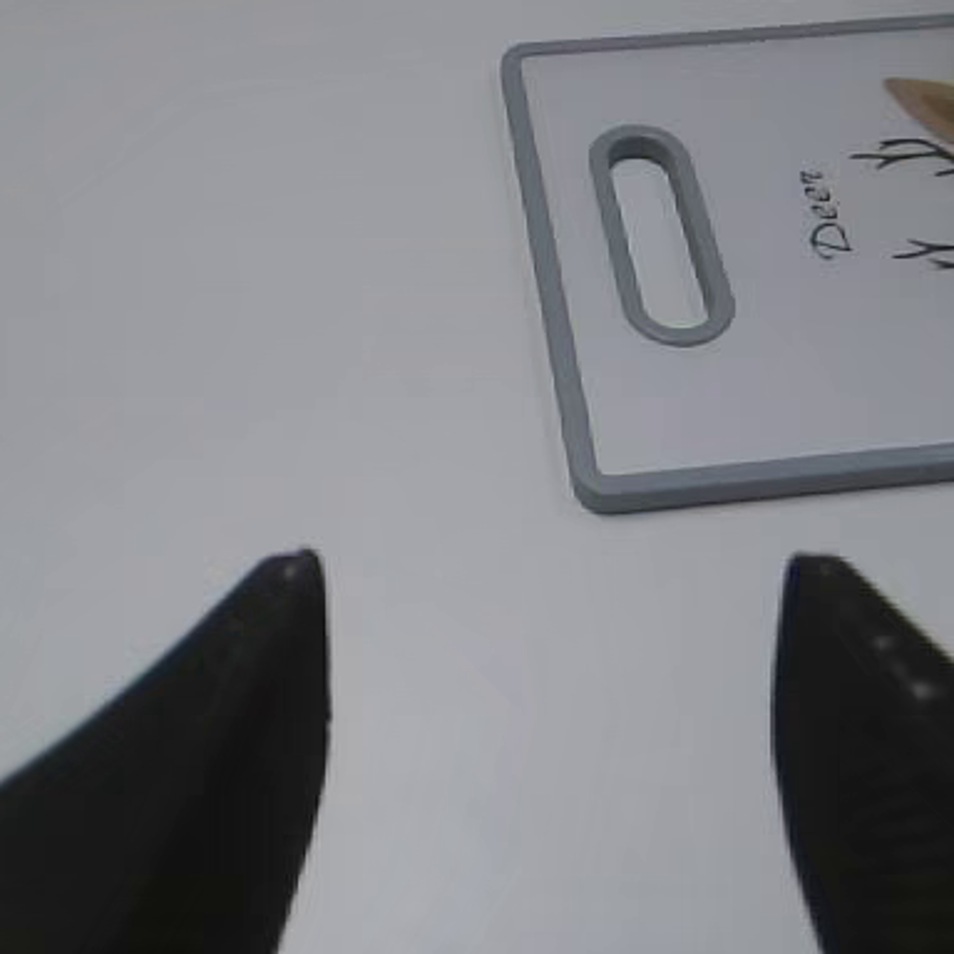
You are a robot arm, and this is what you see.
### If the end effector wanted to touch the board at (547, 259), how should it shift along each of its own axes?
right by 0.3cm, down by 6.2cm and forward by 32.1cm

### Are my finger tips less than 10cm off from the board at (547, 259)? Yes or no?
no

